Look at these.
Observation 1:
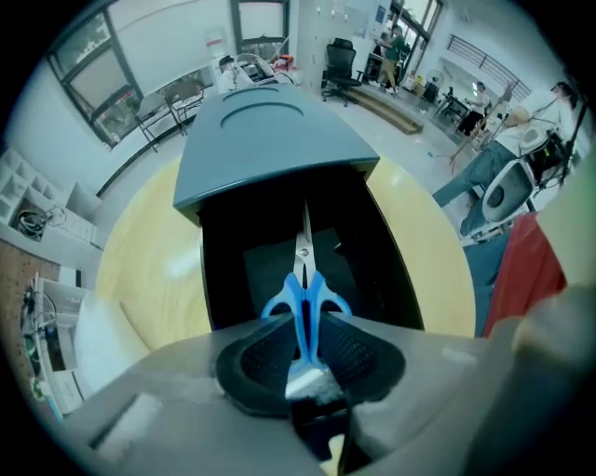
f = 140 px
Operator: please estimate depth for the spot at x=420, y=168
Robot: approximately 1.4 metres
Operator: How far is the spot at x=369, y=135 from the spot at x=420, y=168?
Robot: approximately 0.8 metres
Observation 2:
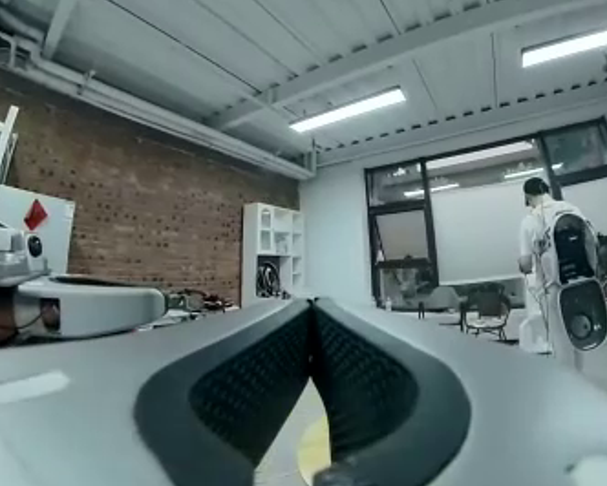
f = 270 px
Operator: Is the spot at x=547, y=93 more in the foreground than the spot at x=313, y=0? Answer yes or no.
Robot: no
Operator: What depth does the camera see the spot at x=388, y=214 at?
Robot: approximately 4.0 metres
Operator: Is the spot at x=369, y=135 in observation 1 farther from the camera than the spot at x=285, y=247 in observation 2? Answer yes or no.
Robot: no
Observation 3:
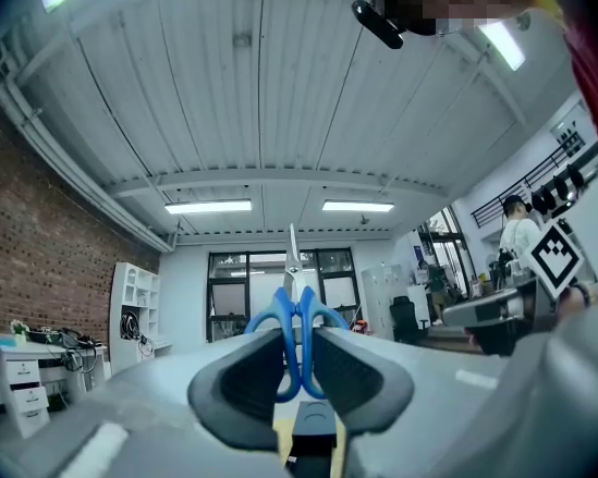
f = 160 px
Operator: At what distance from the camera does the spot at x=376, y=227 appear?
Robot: approximately 3.9 metres
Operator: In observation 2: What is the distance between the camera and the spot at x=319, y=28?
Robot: approximately 1.6 metres
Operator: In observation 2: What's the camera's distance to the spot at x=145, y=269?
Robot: approximately 2.6 metres
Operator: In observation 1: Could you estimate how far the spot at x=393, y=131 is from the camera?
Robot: approximately 1.6 metres
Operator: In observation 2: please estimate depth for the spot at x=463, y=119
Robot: approximately 3.0 metres
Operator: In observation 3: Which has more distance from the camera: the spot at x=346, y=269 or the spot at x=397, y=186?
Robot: the spot at x=346, y=269
